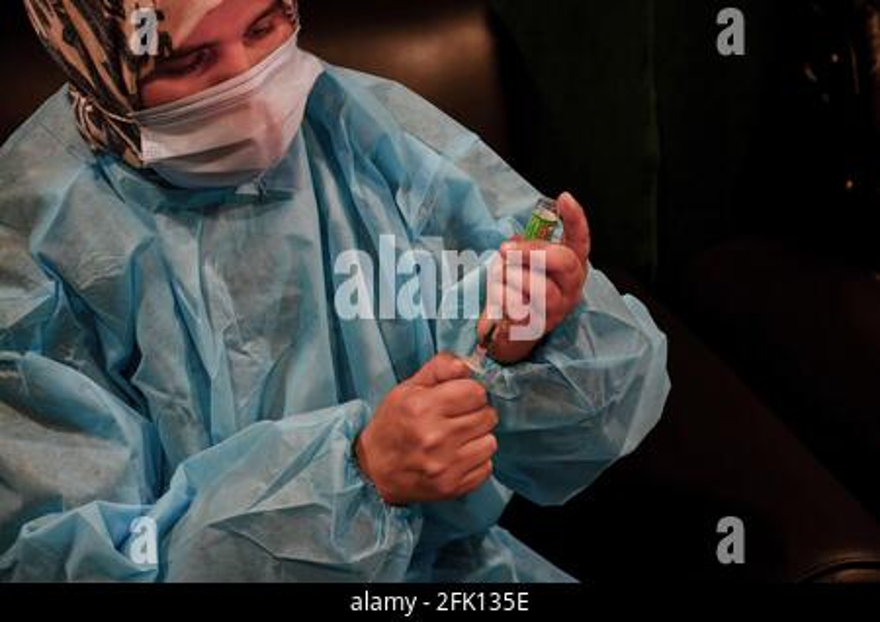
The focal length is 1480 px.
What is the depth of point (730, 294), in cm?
153.1
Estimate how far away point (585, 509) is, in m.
1.34
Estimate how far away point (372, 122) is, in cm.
119.2
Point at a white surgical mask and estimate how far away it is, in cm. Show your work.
Position in the image: (231, 124)
Edge pixels: (149, 167), (321, 71)
Apparent size = √((321 − 149)² + (167 − 71)²) = 197 px
True size ≈ 14.5 cm
Depth = focal length × true size / apparent size = 1480 × 14.5 / 197 = 108.9 cm
